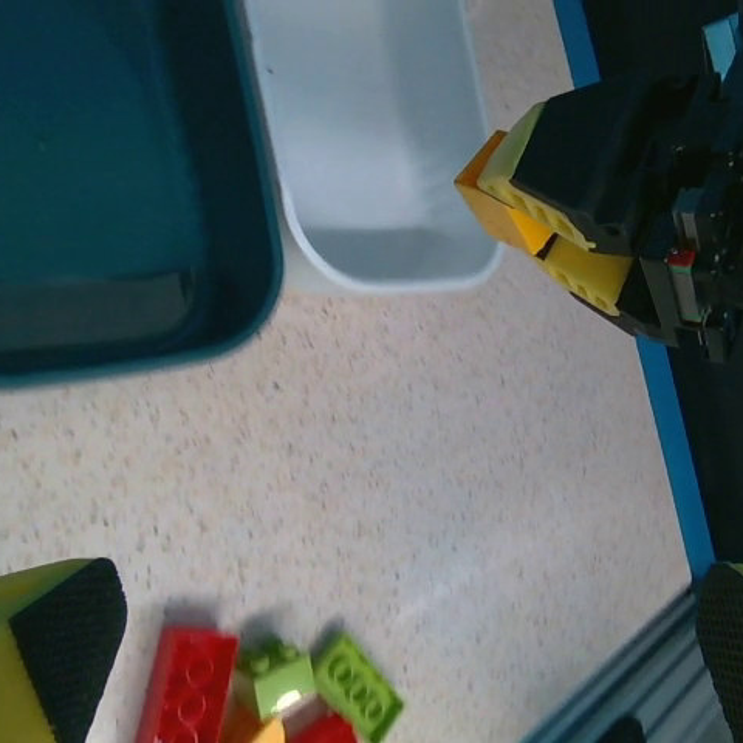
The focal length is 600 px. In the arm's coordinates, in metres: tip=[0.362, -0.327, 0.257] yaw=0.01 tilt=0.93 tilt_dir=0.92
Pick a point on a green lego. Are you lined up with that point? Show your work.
Green lego: pixel (355, 688)
Where the gripper would land, going straight down: (77, 527)
Gap right in the image ~ 0.151 m
Gap up in the image ~ -0.091 m
Image right, in the arm's axes = (cos(yaw), sin(yaw)) = (cos(0.01), sin(0.01)) = (1.000, 0.010)
Image up, in the arm's axes = (-sin(yaw), cos(yaw)) = (-0.010, 1.000)
Move = gap right * image right + gap up * image up = 0.151 * (1.000, 0.010) + (-0.091) * (-0.010, 1.000) = (0.152, -0.089) m
Goal = tip + move = (0.362, -0.327) + (0.152, -0.089) = (0.514, -0.416) m
Distance to move = sqrt(0.152**2 + (-0.089)**2) = 0.176 m
Lined up (within 0.02 m)? 0.176 >= 0.02, so no
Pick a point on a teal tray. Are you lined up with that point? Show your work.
Teal tray: pixel (93, 228)
Where the gripper would land, going straight down: (77, 527)
Gap right in the image ~ -0.010 m, ignoring height (the point only appears right of the landing spot because of the viewpoint)
Gap up in the image ~ 0.144 m
Image right, in the arm's axes = (cos(yaw), sin(yaw)) = (cos(0.01), sin(0.01)) = (1.000, 0.010)
Image up, in the arm's axes = (-sin(yaw), cos(yaw)) = (-0.010, 1.000)
Move = gap right * image right + gap up * image up = -0.010 * (1.000, 0.010) + 0.144 * (-0.010, 1.000) = (-0.011, 0.144) m
Goal = tip + move = (0.362, -0.327) + (-0.011, 0.144) = (0.351, -0.183) m
Distance to move = sqrt((-0.011)**2 + 0.144**2) = 0.144 m
Lined up (within 0.02 m)? 0.144 >= 0.02, so no
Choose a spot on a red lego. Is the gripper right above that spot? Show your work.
Red lego: pixel (195, 658)
Where the gripper would land, going straight down: (77, 527)
Gap right in the image ~ 0.052 m
Gap up in the image ~ -0.060 m
Image right, in the arm's axes = (cos(yaw), sin(yaw)) = (cos(0.01), sin(0.01)) = (1.000, 0.010)
Image up, in the arm's axes = (-sin(yaw), cos(yaw)) = (-0.010, 1.000)
Move = gap right * image right + gap up * image up = 0.052 * (1.000, 0.010) + (-0.060) * (-0.010, 1.000) = (0.053, -0.059) m
Goal = tip + move = (0.362, -0.327) + (0.053, -0.059) = (0.415, -0.386) m
Distance to move = sqrt(0.053**2 + (-0.059)**2) = 0.079 m
Lined up (within 0.02 m)? 0.079 >= 0.02, so no
